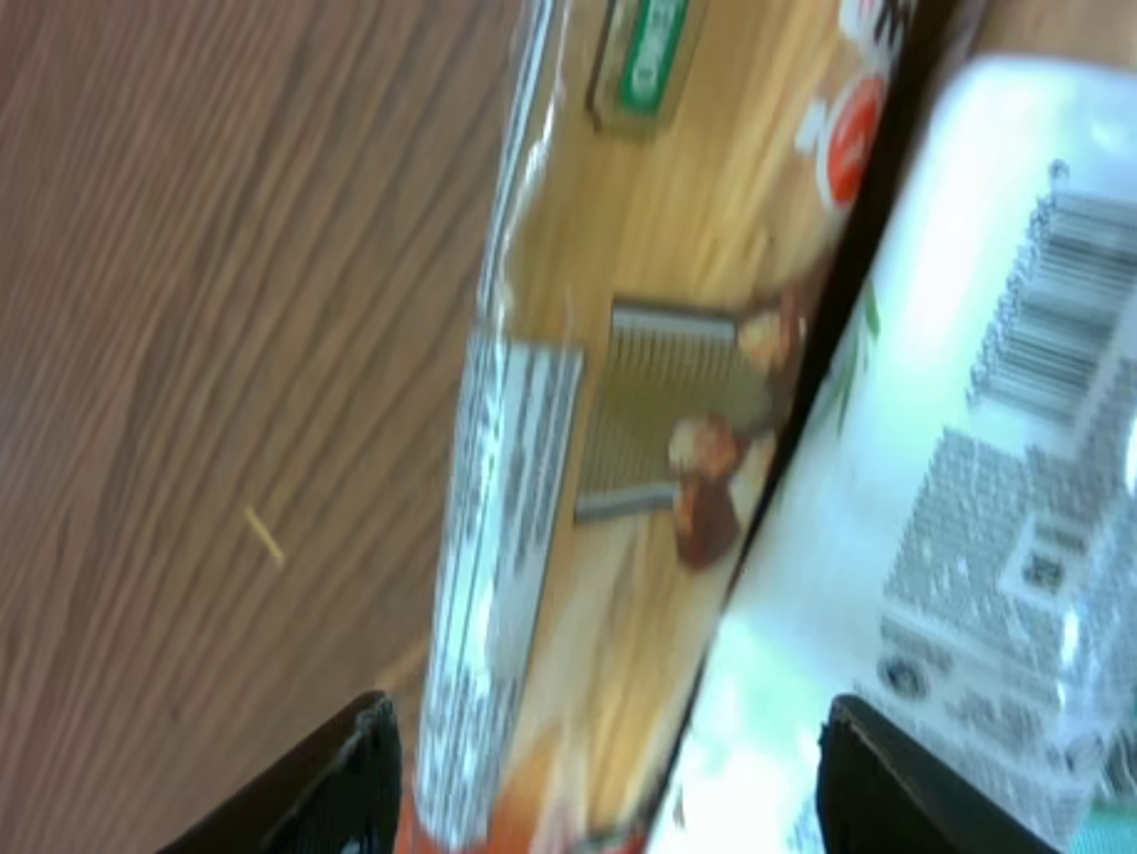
**Should the barcode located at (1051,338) go left or right if it is to be horizontally centred in this photo?**
Left

**I'm curious, is the barcode narrower than 0.9 in? (Y/N)**
Y

